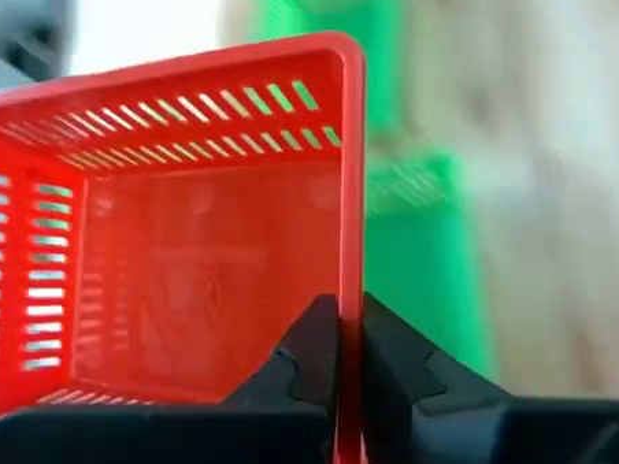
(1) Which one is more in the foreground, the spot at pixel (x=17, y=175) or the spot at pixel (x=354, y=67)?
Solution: The spot at pixel (x=354, y=67)
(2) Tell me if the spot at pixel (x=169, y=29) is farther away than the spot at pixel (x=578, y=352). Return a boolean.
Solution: True
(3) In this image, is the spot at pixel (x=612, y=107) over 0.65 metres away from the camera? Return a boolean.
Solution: False
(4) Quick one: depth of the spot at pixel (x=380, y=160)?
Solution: Around 0.352 metres
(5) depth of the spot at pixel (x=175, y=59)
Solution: Around 0.116 metres
